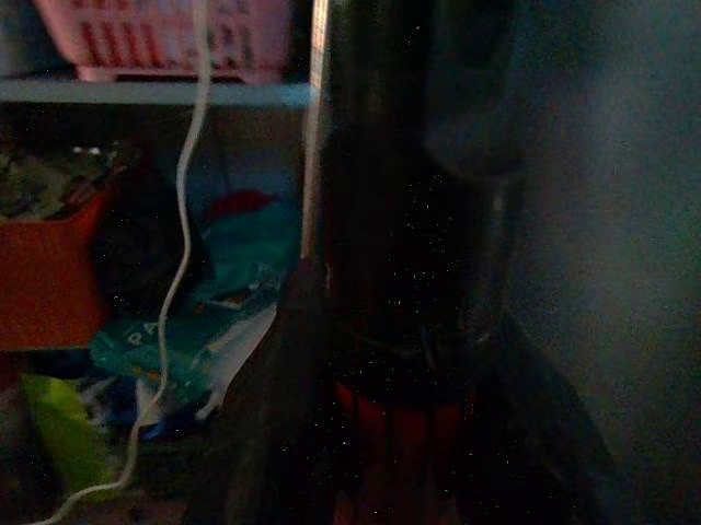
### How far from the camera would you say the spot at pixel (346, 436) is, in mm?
about 64 mm

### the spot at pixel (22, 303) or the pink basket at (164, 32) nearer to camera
the pink basket at (164, 32)

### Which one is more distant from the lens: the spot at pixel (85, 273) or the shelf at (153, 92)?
the spot at pixel (85, 273)

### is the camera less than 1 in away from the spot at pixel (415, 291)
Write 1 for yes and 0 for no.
0

